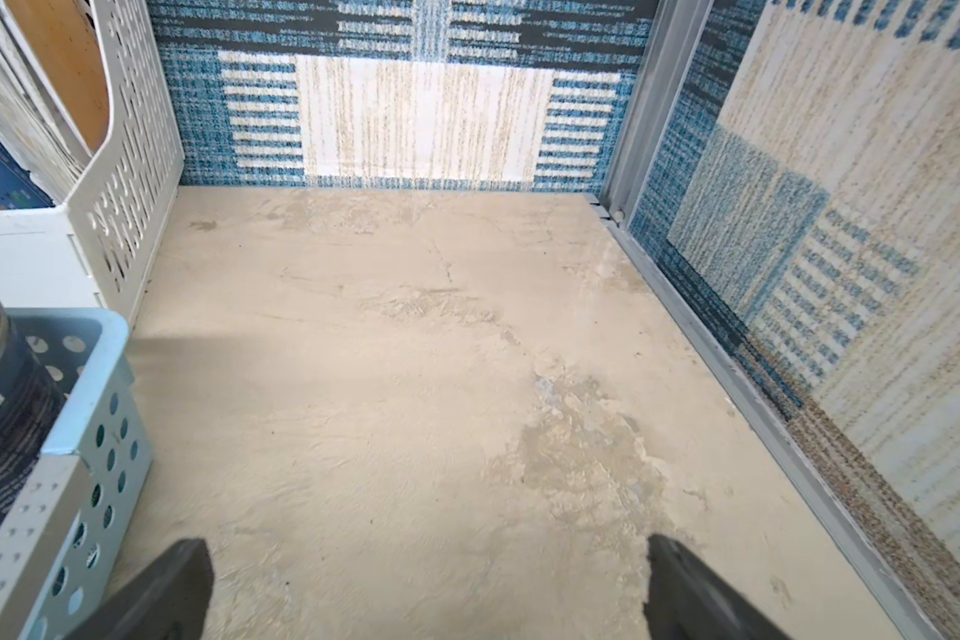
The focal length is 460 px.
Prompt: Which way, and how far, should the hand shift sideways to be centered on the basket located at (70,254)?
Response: My estimate is 0.193 metres left.

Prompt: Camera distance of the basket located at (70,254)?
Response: I'd estimate 0.245 metres.

